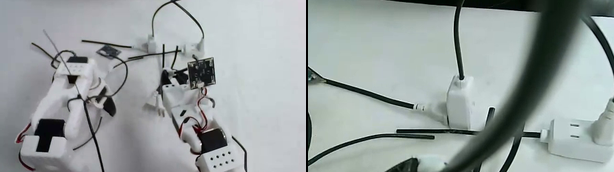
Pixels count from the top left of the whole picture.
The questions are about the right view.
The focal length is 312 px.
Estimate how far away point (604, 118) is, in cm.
23.3
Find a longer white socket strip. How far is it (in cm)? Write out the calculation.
Position in the image: (573, 140)
Edges: (575, 158), (580, 120)
Span in pixels = √((580 - 575)² + (158 - 120)²) = 38 px
Physical span ≈ 3.2 cm
Depth = focal length · physical span / span in pixels = 312 · 3.2 / 38 = 26.3 cm
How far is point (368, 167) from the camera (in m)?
0.284
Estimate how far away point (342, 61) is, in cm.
38.6
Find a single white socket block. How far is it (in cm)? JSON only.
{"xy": [459, 103], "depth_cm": 26.4}
